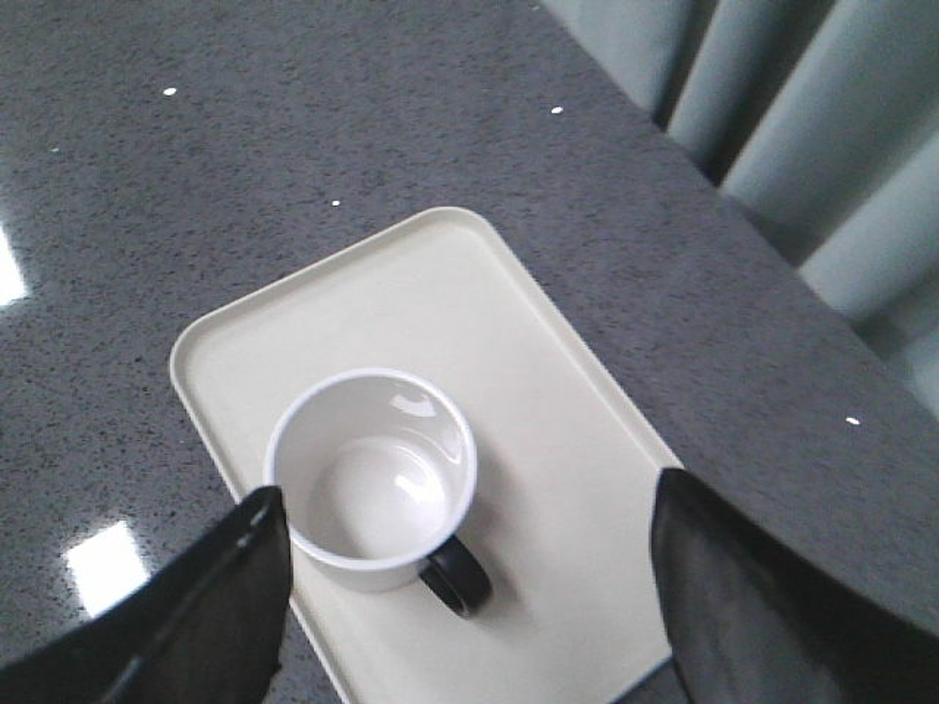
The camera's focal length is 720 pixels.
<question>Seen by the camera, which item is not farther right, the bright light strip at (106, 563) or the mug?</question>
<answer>the bright light strip</answer>
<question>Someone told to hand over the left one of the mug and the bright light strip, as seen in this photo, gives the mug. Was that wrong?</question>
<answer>yes</answer>
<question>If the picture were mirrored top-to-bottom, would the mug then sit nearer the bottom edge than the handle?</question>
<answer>yes</answer>
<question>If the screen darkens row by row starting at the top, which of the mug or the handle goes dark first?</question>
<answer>the mug</answer>
